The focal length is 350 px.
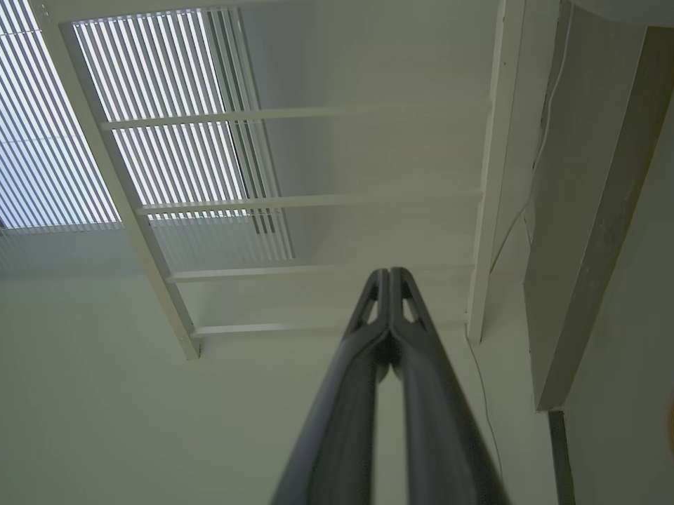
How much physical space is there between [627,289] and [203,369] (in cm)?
110.2

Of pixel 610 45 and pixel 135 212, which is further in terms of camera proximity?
pixel 135 212

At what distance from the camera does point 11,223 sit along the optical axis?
1258 millimetres

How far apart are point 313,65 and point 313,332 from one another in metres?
0.721

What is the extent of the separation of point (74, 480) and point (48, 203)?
84.7 centimetres

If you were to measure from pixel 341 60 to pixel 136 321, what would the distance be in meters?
0.984

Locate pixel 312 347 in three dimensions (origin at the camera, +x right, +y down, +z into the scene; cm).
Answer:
(-7.1, 28.3, 103.5)

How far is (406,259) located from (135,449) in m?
0.952

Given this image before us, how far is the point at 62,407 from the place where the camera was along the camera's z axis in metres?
1.095

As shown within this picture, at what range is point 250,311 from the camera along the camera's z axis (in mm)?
1068

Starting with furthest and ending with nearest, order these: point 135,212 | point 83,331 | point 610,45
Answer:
point 83,331 > point 135,212 > point 610,45

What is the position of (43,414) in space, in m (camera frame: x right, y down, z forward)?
(-0.881, 0.487, 1.098)

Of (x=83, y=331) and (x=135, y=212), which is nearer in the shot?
(x=135, y=212)

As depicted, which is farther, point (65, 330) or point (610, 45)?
point (65, 330)

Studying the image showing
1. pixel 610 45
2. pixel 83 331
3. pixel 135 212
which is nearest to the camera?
pixel 610 45

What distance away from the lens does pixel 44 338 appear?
1174mm

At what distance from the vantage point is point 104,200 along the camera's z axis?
1.177 m

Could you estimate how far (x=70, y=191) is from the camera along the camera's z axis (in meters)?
1.167

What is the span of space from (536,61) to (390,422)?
1.012 meters

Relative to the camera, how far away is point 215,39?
2.431 ft

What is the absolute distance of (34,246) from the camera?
1243 mm

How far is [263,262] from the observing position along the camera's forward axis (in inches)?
44.35

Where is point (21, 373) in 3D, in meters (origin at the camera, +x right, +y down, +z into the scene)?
(-0.984, 0.379, 1.147)
